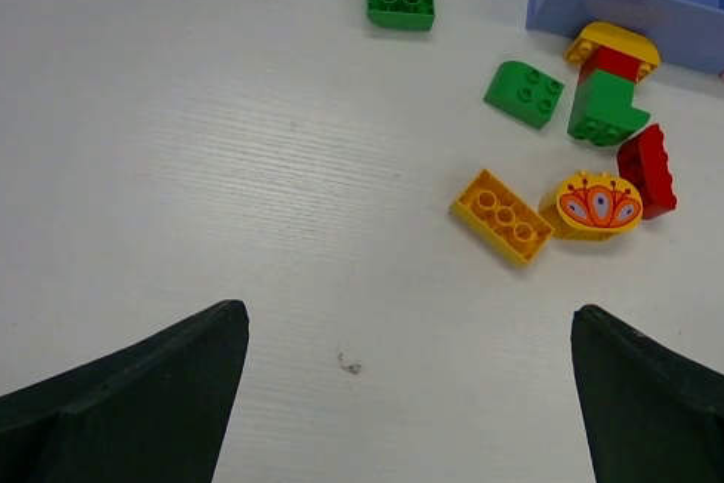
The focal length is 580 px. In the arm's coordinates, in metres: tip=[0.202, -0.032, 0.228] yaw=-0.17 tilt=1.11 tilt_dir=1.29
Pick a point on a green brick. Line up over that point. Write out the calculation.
Green brick: pixel (523, 91)
Going straight down, the gripper lands at: (342, 351)
Offset right in the picture ≈ 0.115 m
Offset up in the picture ≈ 0.177 m
Picture right, in the arm's axes = (cos(yaw), sin(yaw)) = (cos(-0.17), sin(-0.17)) = (0.986, -0.169)
Picture up, in the arm's axes = (-sin(yaw), cos(yaw)) = (0.169, 0.986)
Move = offset right × picture right + offset up × picture up = 0.115 × (0.986, -0.169) + 0.177 × (0.169, 0.986) = (0.143, 0.155) m
Goal = tip + move = (0.202, -0.032) + (0.143, 0.155) = (0.345, 0.123) m
Distance to move = √(0.143² + 0.155²) = 0.211 m
Lined up to begin with (within 0.02 m)? 0.211 ≥ 0.02, so no
